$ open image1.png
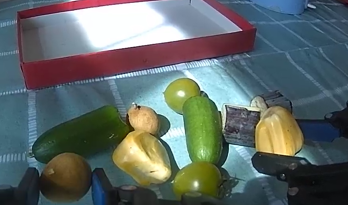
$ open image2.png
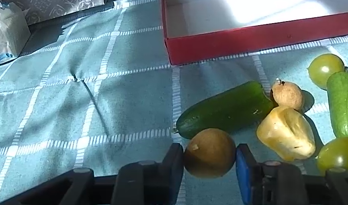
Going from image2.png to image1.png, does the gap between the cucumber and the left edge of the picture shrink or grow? Shrink
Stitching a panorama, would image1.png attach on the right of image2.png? Yes
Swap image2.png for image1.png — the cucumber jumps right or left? Left
